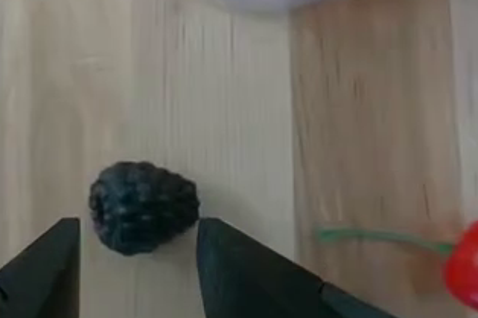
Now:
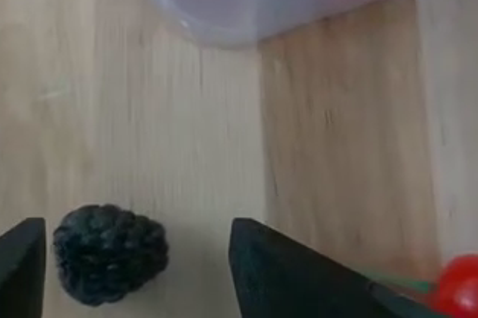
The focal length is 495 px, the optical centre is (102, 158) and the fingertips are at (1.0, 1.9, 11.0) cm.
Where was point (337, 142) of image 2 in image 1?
[363, 108]
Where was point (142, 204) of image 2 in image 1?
[175, 161]
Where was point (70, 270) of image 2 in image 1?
[106, 222]
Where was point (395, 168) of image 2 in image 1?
[420, 133]
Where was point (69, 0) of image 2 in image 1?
out of view
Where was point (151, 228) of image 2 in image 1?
[183, 184]
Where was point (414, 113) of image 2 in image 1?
[442, 81]
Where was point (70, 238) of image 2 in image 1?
[107, 192]
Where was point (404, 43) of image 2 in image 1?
[433, 13]
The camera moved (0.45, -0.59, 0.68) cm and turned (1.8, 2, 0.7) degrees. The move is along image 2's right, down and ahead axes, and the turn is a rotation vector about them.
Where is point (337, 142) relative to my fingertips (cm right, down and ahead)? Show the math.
Same point in image 1: (363, 108)
Lens distortion: small
With the camera's turn undone = (363, 108) rotated by (-1.8, -2, -0.7) degrees = (340, 121)
Disparity in y = 121 − 142 = -21 px
Pixels from centre = 121 − 158 = -37 px
Depth = (focal length × move down − pixels from centre × move ahead) ÷ disparity = (495 × (-0.59) − (-37) × 0.68) ÷ (-21) = (-292.05 − (-25.16)) ÷ (-21) = -266.89 ÷ (-21) = 12.7 cm
Right of the camera = (x − centre x) × depth ÷ focal length = (337 − 102) × 12.7 ÷ 495 = 6.0 cm
Down from the camera = (y − centre y) × depth ÷ focal length = (142 − 158) × 12.7 ÷ 495 = -0.4 cm
From the fingertips = (right, down, depth) − fingertips = (6.0, -0.4, 12.7) − (1.0, 1.9, 11.0) = (5.0, -2.3, 1.7) cm
Between the fingers? no
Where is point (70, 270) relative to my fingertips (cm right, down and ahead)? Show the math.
Same point in image 1: (106, 222)
Lens distortion: small
With the camera's turn undone = (106, 222) rotated by (-1.8, -2, -0.7) degrees = (90, 238)
Disparity in y = 238 − 270 = -32 px
Pixels from centre = 238 − 158 = 80 px
Depth = (focal length × move down − pixels from centre × move ahead) ÷ disparity = (495 × (-0.59) − 80 × 0.68) ÷ (-32) = (-292.05 − 54.4) ÷ (-32) = -346.45 ÷ (-32) = 10.8 cm
Right of the camera = (x − centre x) × depth ÷ focal length = (70 − 102) × 10.8 ÷ 495 = -0.7 cm
Down from the camera = (y − centre y) × depth ÷ focal length = (270 − 158) × 10.8 ÷ 495 = 2.4 cm
From the fingertips = (right, down, depth) − fingertips = (-0.7, 2.4, 10.8) − (1.0, 1.9, 11.0) = (-1.7, 0.5, -0.2) cm
Between the fingers? yes
